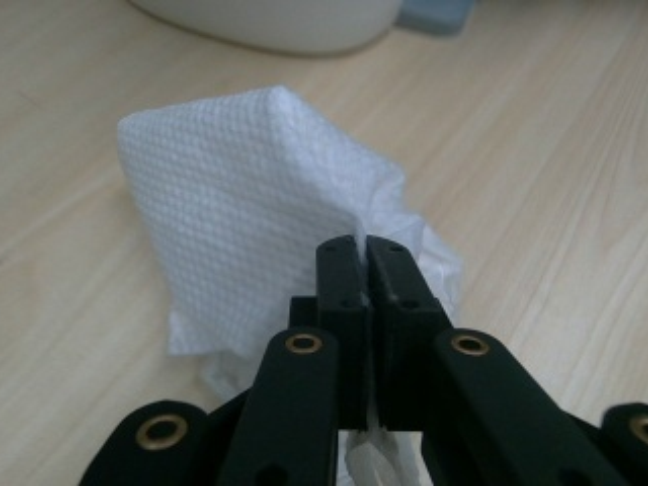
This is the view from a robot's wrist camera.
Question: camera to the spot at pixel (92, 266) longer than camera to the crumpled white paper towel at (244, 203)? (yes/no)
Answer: Yes.

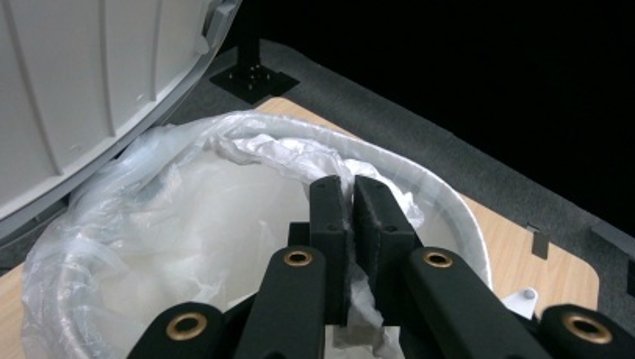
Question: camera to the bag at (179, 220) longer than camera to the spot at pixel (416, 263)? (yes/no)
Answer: Yes.

